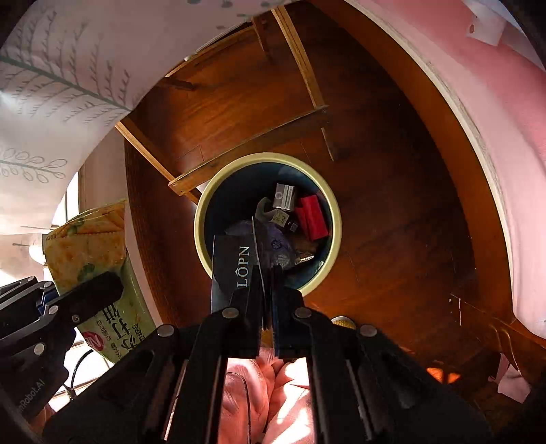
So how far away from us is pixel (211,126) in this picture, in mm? 676 mm
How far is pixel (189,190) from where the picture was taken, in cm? 50.6 cm
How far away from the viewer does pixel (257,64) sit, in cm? 65.1 cm
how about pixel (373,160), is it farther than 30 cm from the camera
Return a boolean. True
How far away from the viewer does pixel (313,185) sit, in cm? 34.1 cm
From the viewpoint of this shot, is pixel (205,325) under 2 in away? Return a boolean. False
